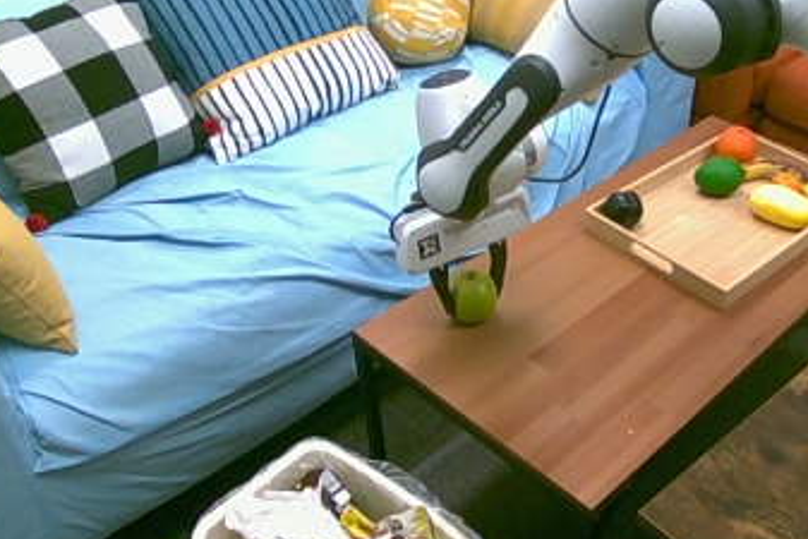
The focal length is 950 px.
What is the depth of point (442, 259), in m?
1.280
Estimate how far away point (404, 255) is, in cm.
124.6
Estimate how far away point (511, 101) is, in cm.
100.5
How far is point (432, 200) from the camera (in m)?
1.106
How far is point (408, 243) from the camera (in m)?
1.238
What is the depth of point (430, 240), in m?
1.260
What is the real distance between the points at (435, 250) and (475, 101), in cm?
22.1
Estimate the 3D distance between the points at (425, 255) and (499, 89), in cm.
33.1
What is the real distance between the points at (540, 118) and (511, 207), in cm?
32.3
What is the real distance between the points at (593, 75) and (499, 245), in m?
0.412
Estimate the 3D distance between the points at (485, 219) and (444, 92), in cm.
21.0
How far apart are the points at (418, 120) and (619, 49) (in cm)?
33.1
